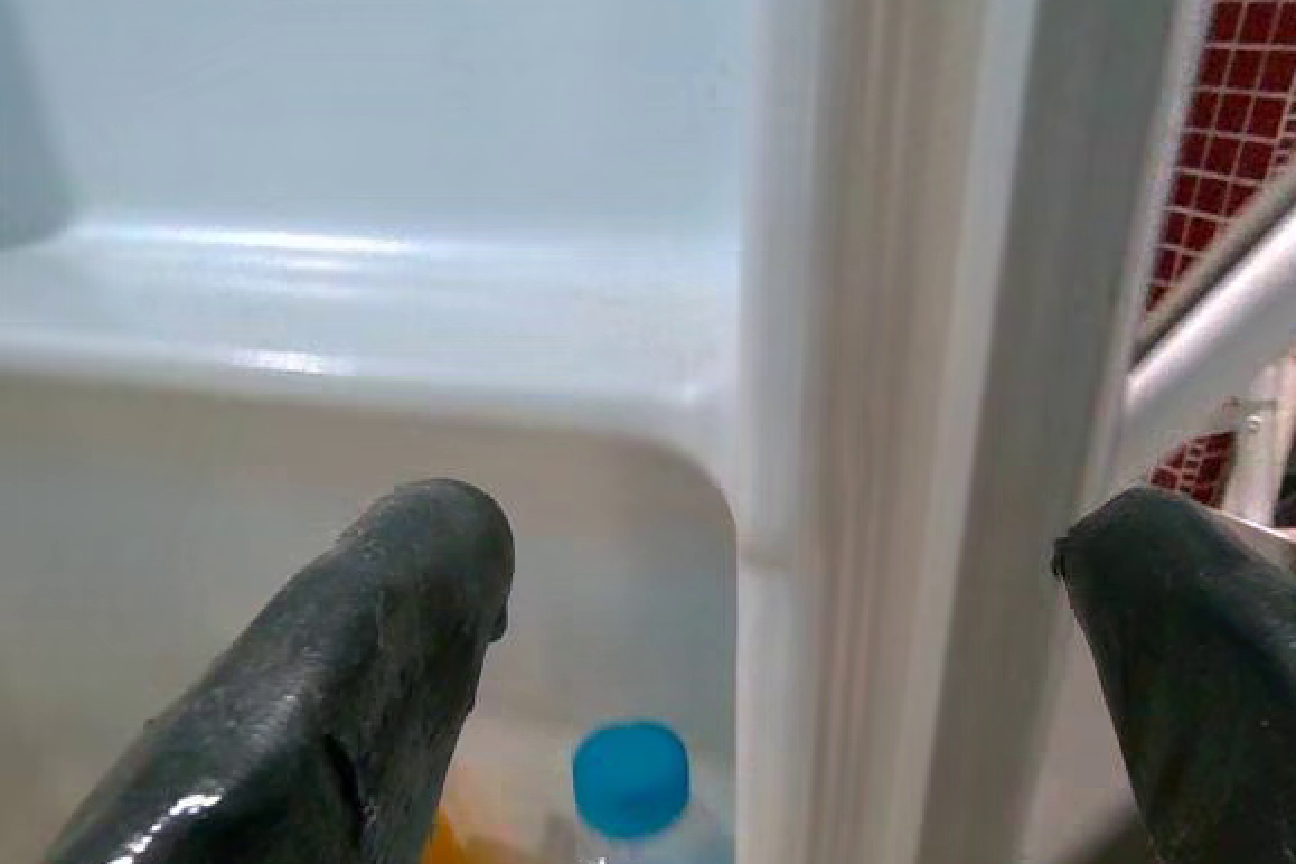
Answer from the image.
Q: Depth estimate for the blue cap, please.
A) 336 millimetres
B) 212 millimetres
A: B
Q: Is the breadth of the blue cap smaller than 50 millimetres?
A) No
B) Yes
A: B
